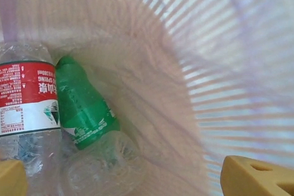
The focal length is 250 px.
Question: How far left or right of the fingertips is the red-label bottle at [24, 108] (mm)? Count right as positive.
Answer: -86

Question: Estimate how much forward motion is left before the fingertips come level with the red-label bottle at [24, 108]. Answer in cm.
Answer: 11.4

